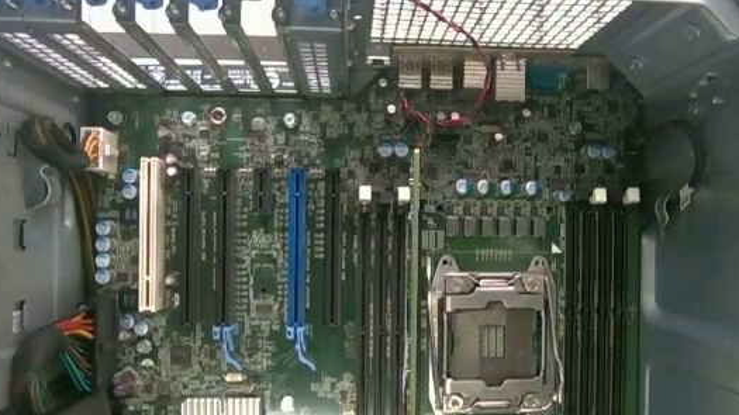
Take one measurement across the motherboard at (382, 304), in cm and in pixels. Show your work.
Physical span: about 30.4 cm
Edge pixels: (120, 323), (637, 287)
Apparent span = sqrt((637 - 120)^2 + (323 - 287)^2) = 518 px
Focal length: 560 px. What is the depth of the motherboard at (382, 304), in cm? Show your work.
Distance from the camera = focal length * physical span / apparent span = 560 * 30.4 / 518 = 32.9 cm
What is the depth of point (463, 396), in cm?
32.6
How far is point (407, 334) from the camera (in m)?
0.326
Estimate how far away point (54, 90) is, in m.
0.284
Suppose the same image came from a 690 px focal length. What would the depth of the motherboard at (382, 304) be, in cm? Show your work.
Distance from the camera = focal length * physical span / apparent span = 690 * 30.4 / 518 = 40.5 cm
